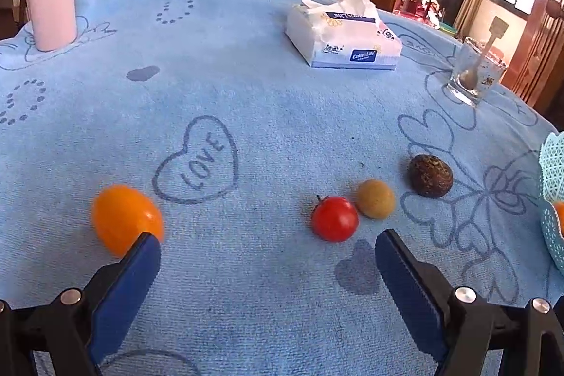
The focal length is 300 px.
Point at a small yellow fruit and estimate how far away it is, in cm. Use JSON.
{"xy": [374, 194], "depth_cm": 18.2}
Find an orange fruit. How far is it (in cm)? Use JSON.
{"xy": [123, 213], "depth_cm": 13.5}
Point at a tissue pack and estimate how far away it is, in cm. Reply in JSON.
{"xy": [344, 33], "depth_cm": 30.6}
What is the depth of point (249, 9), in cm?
39.1
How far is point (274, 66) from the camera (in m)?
0.30
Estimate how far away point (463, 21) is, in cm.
336.9
